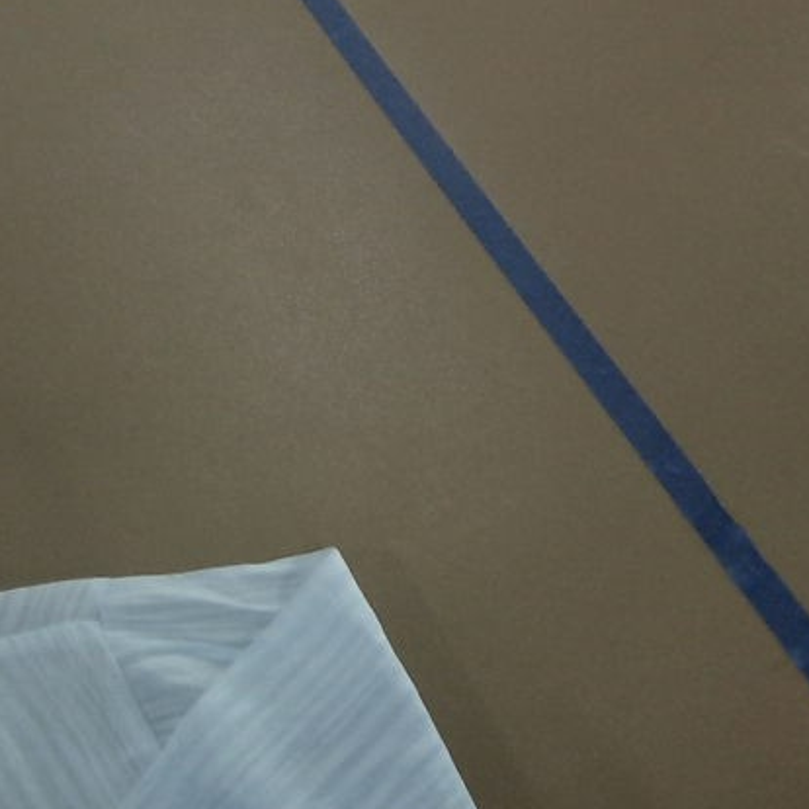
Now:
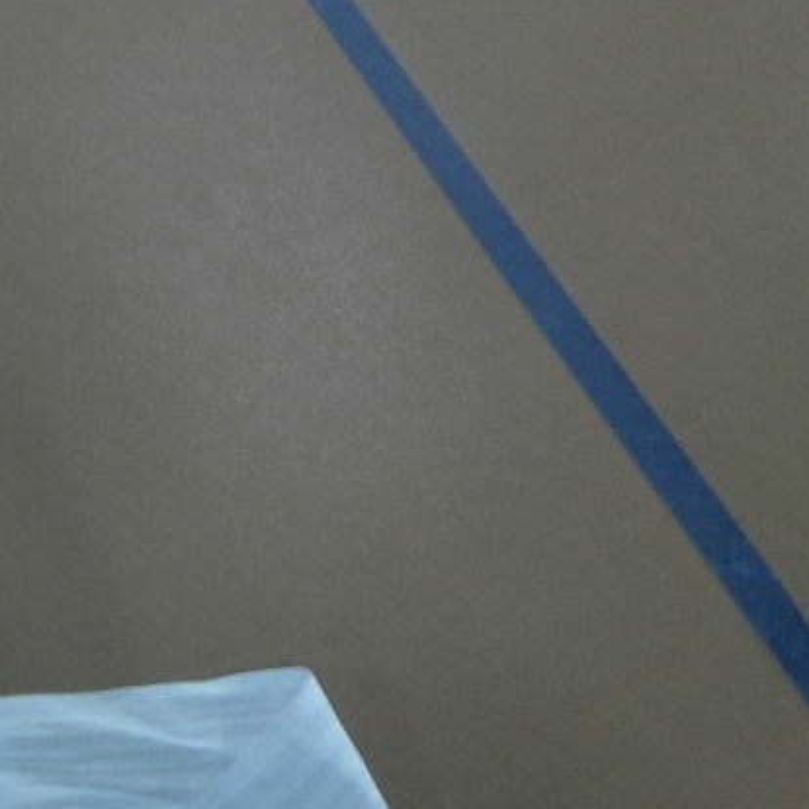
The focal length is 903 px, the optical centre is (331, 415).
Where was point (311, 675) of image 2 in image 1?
[336, 550]
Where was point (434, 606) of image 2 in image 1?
[436, 503]
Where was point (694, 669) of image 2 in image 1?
[635, 543]
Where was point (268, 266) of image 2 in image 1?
[300, 249]
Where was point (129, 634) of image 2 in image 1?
[205, 530]
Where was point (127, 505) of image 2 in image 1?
[199, 436]
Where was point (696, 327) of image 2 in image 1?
[640, 284]
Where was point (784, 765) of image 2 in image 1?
[703, 611]
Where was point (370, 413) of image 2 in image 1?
[383, 360]
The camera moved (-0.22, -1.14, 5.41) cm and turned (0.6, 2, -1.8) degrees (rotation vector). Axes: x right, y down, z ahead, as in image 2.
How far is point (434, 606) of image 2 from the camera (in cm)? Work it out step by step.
In image 1: (436, 503)
Lens distortion: small
With the camera's turn undone = (436, 503) rotated by (-0.6, -2, 1.8) degrees = (401, 515)
Disparity in y = 515 - 606 = -91 px
Pixels from centre = 515 - 415 = 100 px
Depth = (focal length * move down - pixels from centre * move ahead) / disparity = (903 * (-1.14) - 100 * 5.41) / (-91) = (-1029.42 - 541) / (-91) = -1570.42 / (-91) = 17.3 cm
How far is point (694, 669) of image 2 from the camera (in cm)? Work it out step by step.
In image 1: (635, 543)
Lens distortion: small
With the camera's turn undone = (635, 543) rotated by (-0.6, -2, 1.8) degrees = (596, 560)
Disparity in y = 560 - 669 = -109 px
Pixels from centre = 560 - 415 = 145 px
Depth = (focal length * move down - pixels from centre * move ahead) / disparity = (903 * (-1.14) - 145 * 5.41) / (-109) = (-1029.42 - 784.45) / (-109) = -1813.87 / (-109) = 16.6 cm
